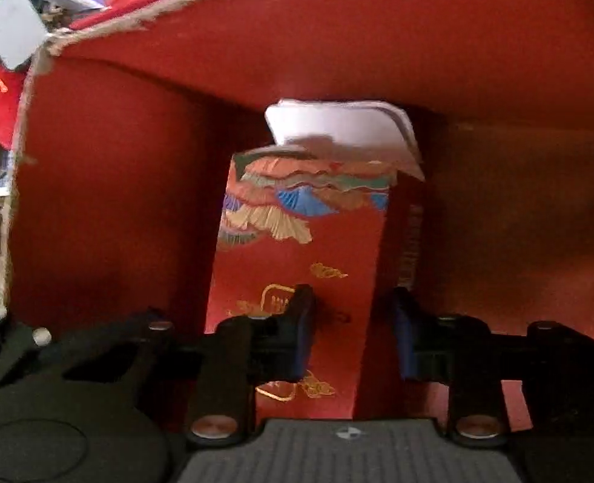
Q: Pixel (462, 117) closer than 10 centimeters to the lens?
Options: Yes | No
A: No
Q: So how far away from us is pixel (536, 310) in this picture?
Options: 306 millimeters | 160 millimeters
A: 160 millimeters
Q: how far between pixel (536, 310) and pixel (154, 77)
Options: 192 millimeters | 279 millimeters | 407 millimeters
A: 192 millimeters
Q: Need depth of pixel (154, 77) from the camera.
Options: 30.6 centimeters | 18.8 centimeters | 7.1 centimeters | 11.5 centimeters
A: 18.8 centimeters
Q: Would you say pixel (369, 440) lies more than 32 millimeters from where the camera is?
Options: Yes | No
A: Yes
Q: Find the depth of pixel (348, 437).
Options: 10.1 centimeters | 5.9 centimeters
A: 5.9 centimeters
